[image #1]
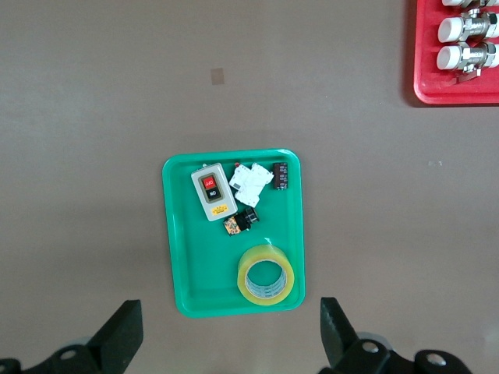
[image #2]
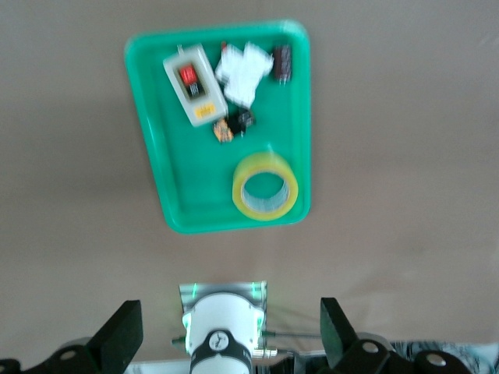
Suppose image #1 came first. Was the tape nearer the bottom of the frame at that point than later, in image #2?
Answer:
yes
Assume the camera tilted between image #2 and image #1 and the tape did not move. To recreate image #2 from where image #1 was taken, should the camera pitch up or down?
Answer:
down
